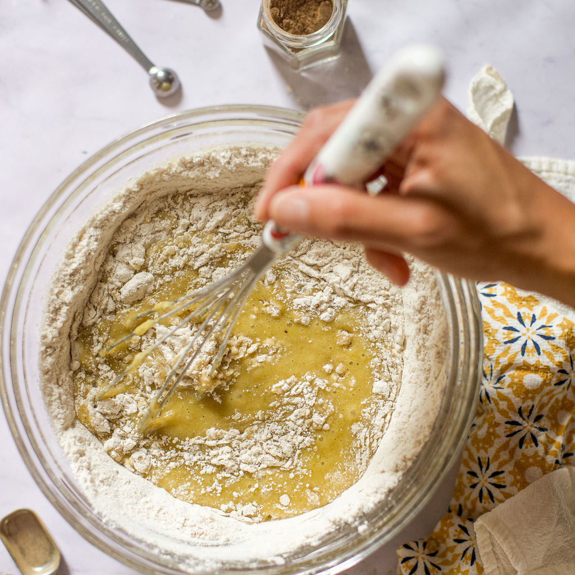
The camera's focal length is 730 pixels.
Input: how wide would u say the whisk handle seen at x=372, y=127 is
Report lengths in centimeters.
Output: 2.5 cm
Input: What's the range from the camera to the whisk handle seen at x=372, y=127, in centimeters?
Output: 31.8 cm
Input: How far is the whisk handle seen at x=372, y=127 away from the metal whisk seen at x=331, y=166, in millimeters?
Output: 30 mm
